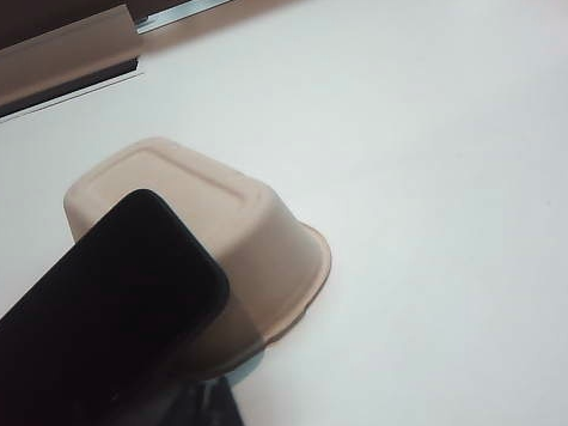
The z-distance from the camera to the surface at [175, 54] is 654 mm.
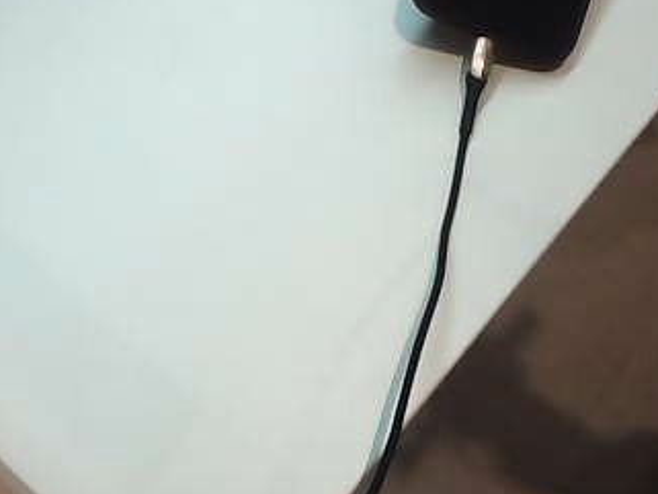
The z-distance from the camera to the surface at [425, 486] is 1016 mm.
